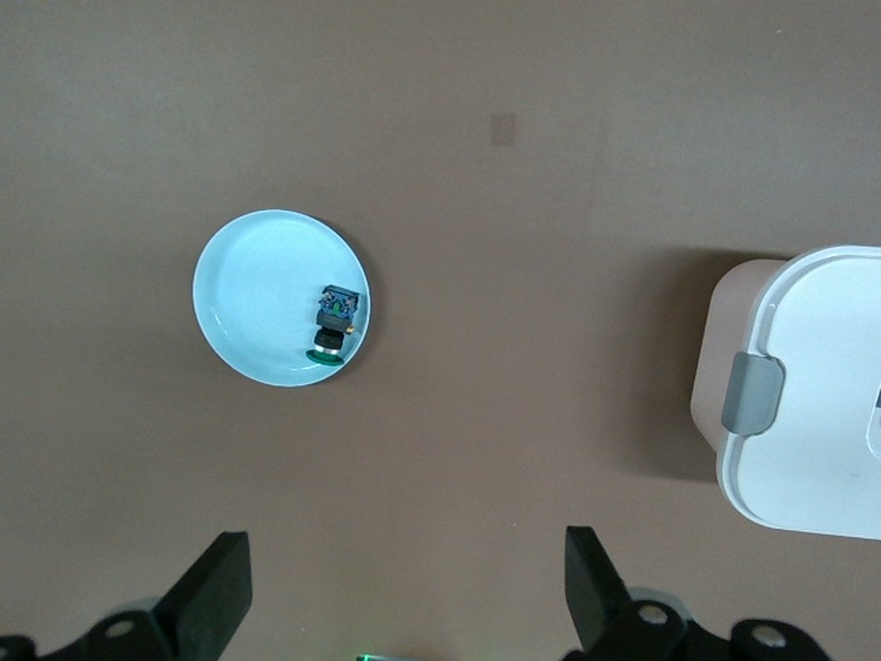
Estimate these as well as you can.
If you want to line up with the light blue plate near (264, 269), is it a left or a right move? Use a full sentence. Relative to the end effector, the light blue plate near (264, 269) falls on the left.
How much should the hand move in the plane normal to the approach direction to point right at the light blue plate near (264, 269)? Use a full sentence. Aligning the claw with the light blue plate near (264, 269) in the tool frame takes 17.7 centimetres left and 9.7 centimetres up.
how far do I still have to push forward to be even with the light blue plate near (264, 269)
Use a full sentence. Measured along the approach axis, the fingertips are short of the light blue plate near (264, 269) by 40.0 centimetres.
